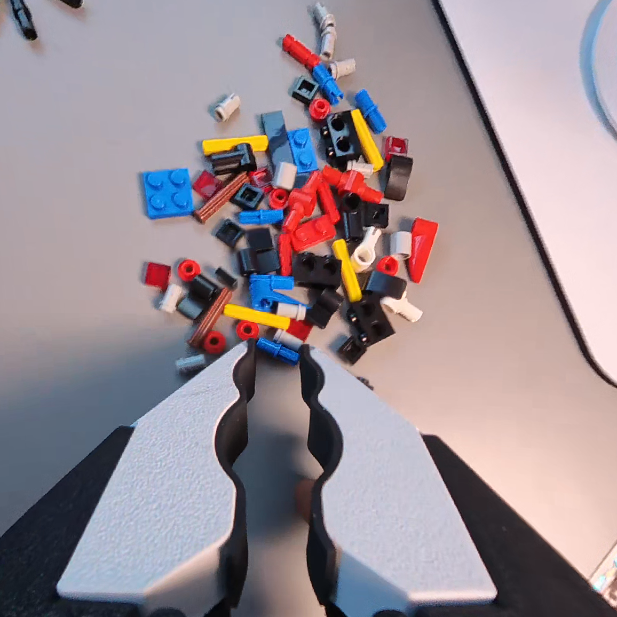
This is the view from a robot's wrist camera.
The distance separating the small blue pin seen at (277, 349) and the surface at (564, 38) is roughly 16.8 cm.
The estimated depth of the small blue pin seen at (277, 349) from the camera is 14.9 cm.
Of the surface at (612, 332) and the surface at (69, 443), the one in front from the camera's view is the surface at (69, 443).
The range from the camera to the surface at (440, 128) is 18.6 cm.
The camera depth at the surface at (559, 6) is 20.2 cm.
In camera coordinates, the surface at (564, 38) has a depth of 19.9 cm.
From the viewpoint of this photo, the surface at (306, 434) is 14.9 cm away.
